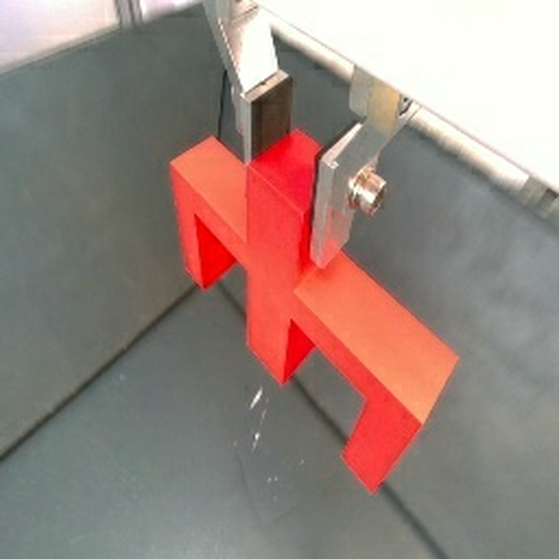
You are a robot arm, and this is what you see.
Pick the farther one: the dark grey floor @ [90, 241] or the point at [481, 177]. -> dark grey floor @ [90, 241]
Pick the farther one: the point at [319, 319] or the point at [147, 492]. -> point at [147, 492]
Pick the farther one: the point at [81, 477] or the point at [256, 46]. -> point at [81, 477]
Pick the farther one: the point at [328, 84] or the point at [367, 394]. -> point at [328, 84]
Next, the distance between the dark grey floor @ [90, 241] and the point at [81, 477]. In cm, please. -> 15.8
